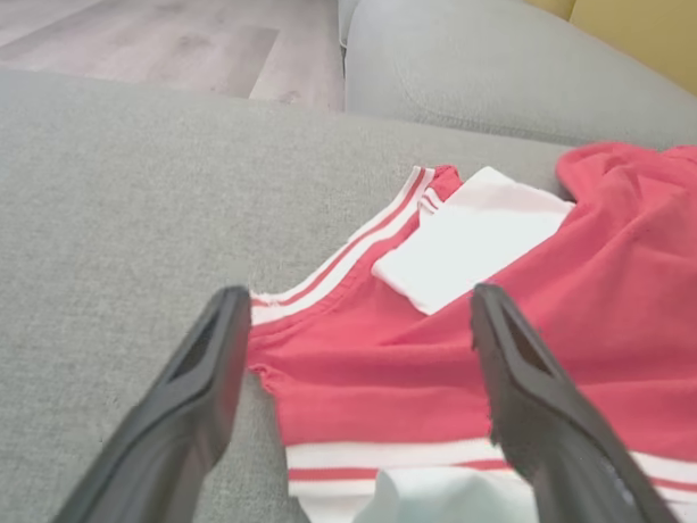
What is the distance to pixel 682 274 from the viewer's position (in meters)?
0.240

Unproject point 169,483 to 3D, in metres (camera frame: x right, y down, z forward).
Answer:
(-0.023, 0.028, 0.071)

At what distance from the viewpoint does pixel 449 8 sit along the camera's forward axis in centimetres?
110.2

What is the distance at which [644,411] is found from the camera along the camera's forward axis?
210 mm

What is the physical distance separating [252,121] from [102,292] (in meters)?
0.214

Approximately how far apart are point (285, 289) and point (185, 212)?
77mm

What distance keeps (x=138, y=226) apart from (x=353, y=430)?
0.151 m

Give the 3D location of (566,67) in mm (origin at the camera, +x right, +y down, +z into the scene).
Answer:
(317, -282, 794)

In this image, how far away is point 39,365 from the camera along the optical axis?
0.647 feet

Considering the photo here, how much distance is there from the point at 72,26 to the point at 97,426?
2.051 metres

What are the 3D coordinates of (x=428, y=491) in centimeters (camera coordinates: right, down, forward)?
(2.0, 5.7, 13.6)

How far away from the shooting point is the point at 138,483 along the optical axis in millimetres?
67

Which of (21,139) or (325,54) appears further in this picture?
(325,54)

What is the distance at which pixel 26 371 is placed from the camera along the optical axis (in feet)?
0.639

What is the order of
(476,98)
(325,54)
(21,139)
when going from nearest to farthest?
1. (21,139)
2. (476,98)
3. (325,54)

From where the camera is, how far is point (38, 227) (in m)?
0.257

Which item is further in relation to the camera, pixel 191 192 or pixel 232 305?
pixel 191 192

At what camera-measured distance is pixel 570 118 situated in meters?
0.671

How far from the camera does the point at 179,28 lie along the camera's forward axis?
2.056m

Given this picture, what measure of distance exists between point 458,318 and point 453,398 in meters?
0.031

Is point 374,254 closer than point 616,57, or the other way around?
point 374,254

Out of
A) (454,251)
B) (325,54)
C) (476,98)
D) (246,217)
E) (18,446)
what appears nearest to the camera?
(18,446)

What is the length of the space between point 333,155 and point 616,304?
0.208 meters
